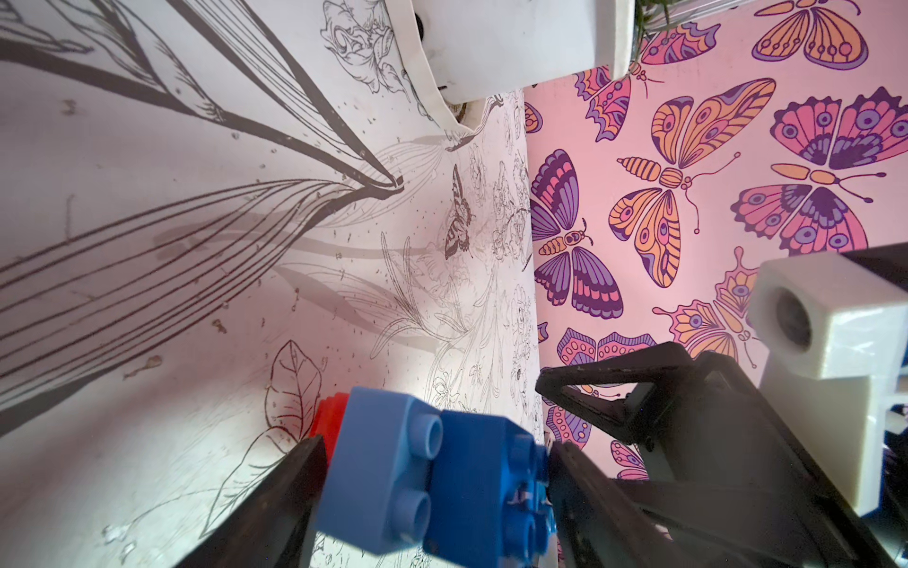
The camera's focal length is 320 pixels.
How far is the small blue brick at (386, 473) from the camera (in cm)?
7.8
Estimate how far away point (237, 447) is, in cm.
11.7
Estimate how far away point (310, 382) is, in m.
0.15
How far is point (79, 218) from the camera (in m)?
0.08
